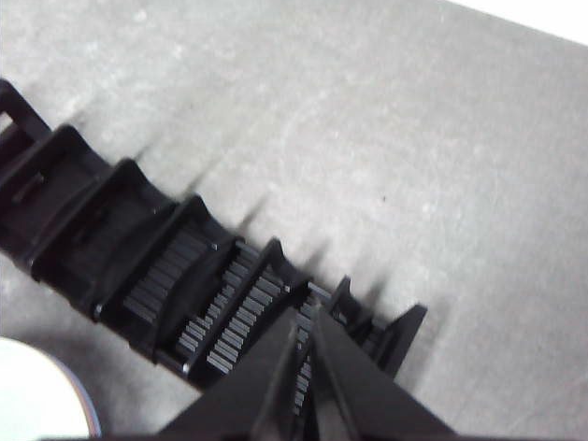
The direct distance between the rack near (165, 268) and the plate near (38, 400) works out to 130 millimeters.
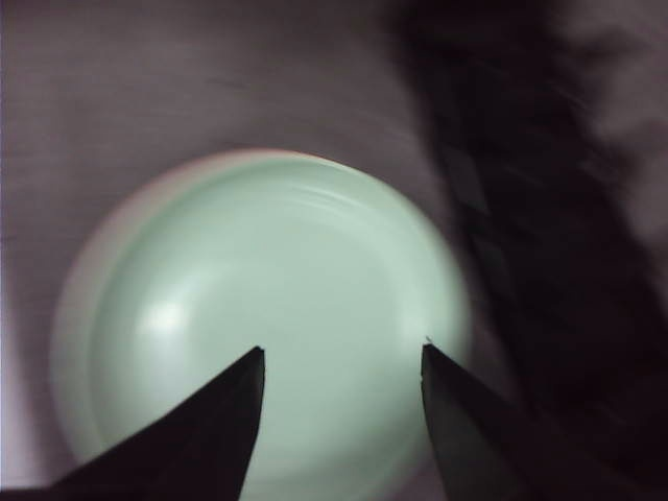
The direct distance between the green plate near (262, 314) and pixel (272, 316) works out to 6 millimeters.
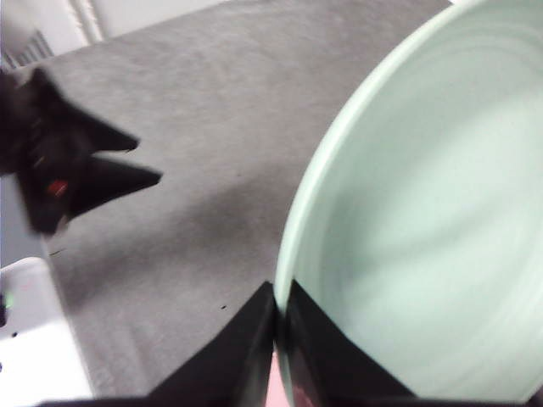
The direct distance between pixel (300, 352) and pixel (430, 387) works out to 138 millimeters.
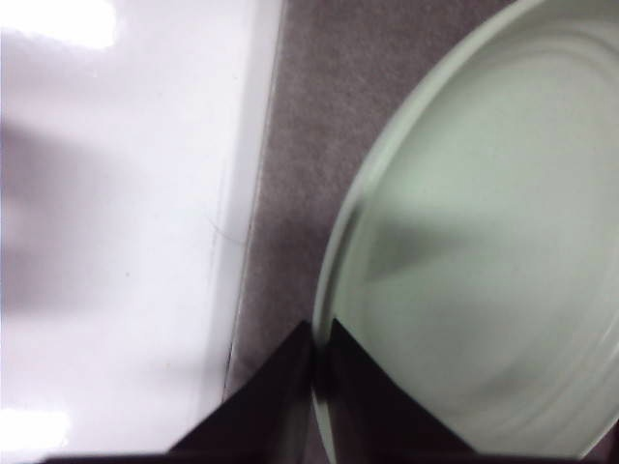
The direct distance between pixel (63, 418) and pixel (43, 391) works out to 18 millimeters.
